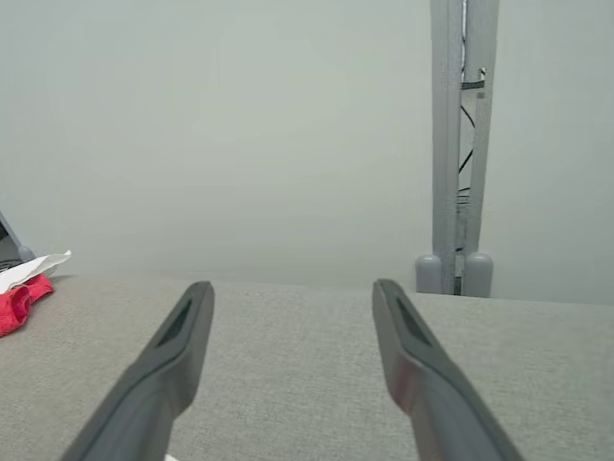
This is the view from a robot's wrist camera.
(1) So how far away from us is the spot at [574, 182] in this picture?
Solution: 523 millimetres
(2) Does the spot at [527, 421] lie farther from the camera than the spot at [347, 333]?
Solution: no
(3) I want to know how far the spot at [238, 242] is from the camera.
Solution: 733 millimetres
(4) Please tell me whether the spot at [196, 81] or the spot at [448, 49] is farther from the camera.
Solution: the spot at [196, 81]
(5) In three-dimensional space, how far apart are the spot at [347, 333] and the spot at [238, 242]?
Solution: 446 millimetres
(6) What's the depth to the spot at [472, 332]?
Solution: 305 millimetres
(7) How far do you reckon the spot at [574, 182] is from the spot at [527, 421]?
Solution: 403 millimetres
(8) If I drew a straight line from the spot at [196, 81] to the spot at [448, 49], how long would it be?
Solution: 352 millimetres
